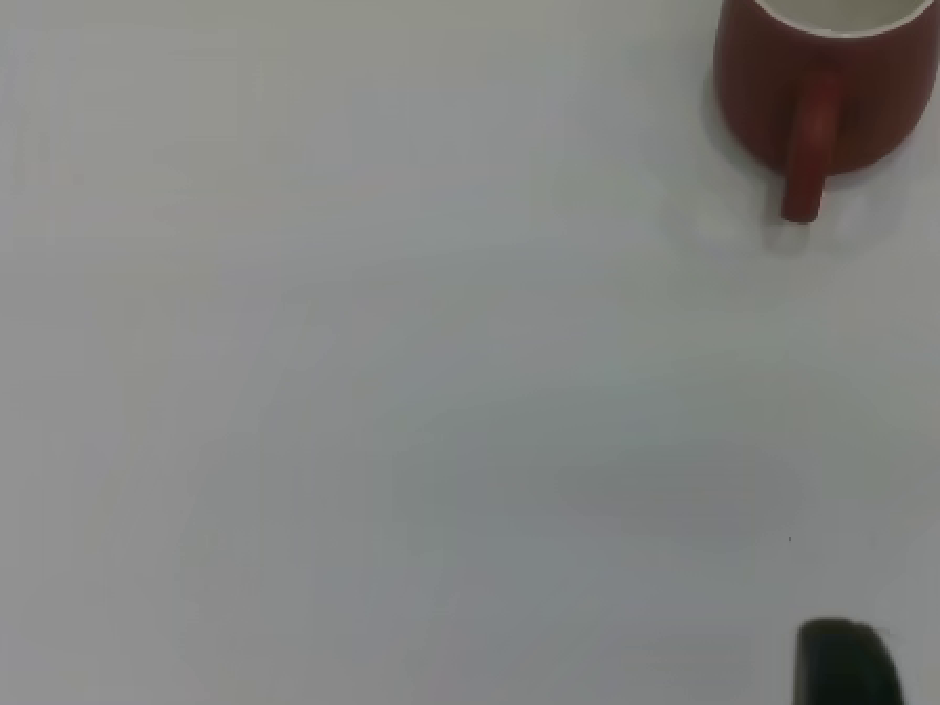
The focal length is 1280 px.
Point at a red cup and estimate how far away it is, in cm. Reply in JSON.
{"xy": [831, 45], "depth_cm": 48.0}
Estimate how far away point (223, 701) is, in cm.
45.4
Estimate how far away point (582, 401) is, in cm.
50.5
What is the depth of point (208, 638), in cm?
46.4
